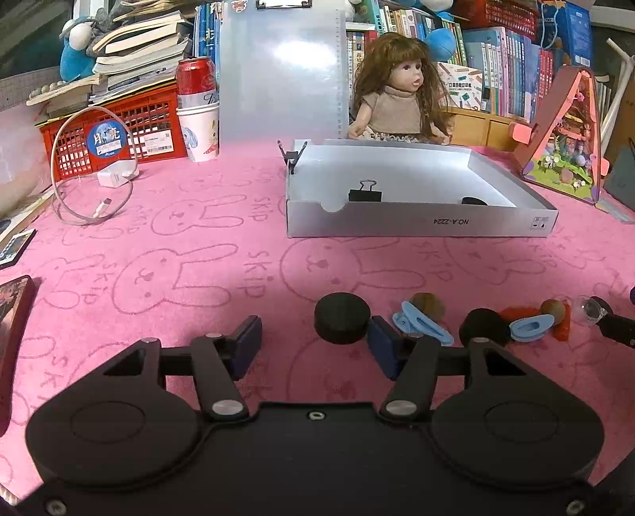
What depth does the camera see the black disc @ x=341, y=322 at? The depth of the black disc @ x=341, y=322 is 164 millimetres.
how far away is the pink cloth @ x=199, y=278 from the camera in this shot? The z-distance from the camera to the pink cloth @ x=199, y=278 is 214 millimetres.
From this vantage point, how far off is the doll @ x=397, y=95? In this image, the depth of the doll @ x=397, y=95 is roughly 450 millimetres.
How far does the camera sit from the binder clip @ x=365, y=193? The estimated depth of the binder clip @ x=365, y=193 from the camera is 300 millimetres.
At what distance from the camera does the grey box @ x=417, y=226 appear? The depth of the grey box @ x=417, y=226 is 255 millimetres.
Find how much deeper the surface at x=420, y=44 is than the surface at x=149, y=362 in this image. Along the viewing axis, the surface at x=420, y=44 lies beyond the surface at x=149, y=362 by 322 millimetres.
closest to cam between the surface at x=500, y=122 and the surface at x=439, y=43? Measured from the camera, the closer of the surface at x=500, y=122 and the surface at x=439, y=43 is the surface at x=439, y=43.
